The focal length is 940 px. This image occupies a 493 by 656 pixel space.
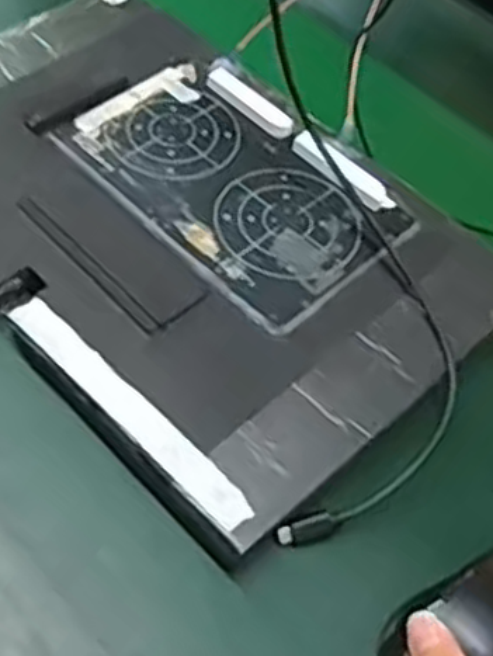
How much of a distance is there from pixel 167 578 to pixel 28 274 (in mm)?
187

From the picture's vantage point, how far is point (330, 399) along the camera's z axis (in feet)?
1.702

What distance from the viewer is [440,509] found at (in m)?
0.522

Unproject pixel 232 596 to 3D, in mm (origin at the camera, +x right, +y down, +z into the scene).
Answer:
(-8, 130, 474)

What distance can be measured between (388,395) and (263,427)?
0.073m

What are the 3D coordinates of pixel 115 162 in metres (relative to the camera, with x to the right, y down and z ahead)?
(-0.084, -0.106, 0.589)

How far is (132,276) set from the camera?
542 mm

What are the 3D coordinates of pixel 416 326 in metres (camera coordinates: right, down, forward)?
(0.097, -0.002, 0.554)

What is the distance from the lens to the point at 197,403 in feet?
1.658

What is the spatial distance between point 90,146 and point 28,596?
11.04 inches

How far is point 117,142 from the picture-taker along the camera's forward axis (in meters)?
0.598

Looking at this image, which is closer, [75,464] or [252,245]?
[75,464]

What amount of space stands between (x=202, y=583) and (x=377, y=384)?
0.144 metres

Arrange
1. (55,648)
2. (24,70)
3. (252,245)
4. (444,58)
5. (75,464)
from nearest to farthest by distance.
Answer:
1. (55,648)
2. (75,464)
3. (252,245)
4. (24,70)
5. (444,58)

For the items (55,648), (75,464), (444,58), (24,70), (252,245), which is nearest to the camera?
(55,648)

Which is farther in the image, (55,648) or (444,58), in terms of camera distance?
(444,58)

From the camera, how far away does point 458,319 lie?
22.10 inches

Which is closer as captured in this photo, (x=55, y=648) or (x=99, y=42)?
(x=55, y=648)

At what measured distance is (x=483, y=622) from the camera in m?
0.464

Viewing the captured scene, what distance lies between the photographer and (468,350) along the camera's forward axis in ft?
1.814

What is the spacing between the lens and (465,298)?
1.877ft

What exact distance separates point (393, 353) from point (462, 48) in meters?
0.522

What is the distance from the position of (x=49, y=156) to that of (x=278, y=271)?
0.540ft
